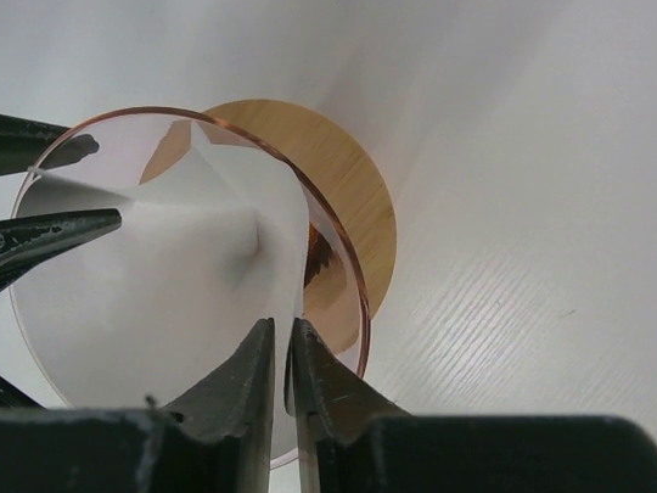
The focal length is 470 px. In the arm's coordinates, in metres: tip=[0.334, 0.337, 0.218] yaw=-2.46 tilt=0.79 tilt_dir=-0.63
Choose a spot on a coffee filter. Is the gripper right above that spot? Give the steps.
Coffee filter: at (172, 283)
Spot straight below the gripper: (347, 259)
Offset right in the picture ≈ -0.049 m
Offset up in the picture ≈ 0.008 m, after correcting for the viewing angle (in raw pixels, the point is below the landing spot)
Picture right, in the arm's axes = (cos(yaw), sin(yaw)) = (cos(-2.46), sin(-2.46)) = (-0.777, -0.630)
Picture up, in the arm's axes = (-sin(yaw), cos(yaw)) = (0.630, -0.777)
Move = offset right × picture right + offset up × picture up = -0.049 × (-0.777, -0.630) + 0.008 × (0.630, -0.777) = (0.043, 0.025) m
New position = tip + move = (0.334, 0.337) + (0.043, 0.025) = (0.377, 0.362) m
Distance to move = √(0.043² + 0.025²) = 0.050 m
Lined up (within 0.02 m)? 0.050 ≥ 0.02, so no
